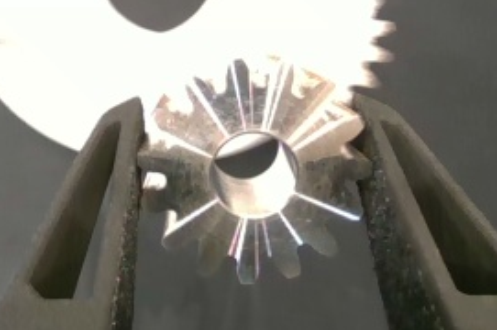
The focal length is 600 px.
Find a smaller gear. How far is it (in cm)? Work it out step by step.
Position in the image: (228, 198)
Edge pixels: (240, 60), (268, 256)
Span in the image = sqrt((268 - 240)^2 + (256 - 60)^2) = 198 px
Actual span: about 3.7 cm
Depth = focal length * actual span / span in the image = 600 * 3.7 / 198 = 11.2 cm
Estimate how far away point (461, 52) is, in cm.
19.9
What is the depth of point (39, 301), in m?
0.075
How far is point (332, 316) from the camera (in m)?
0.211
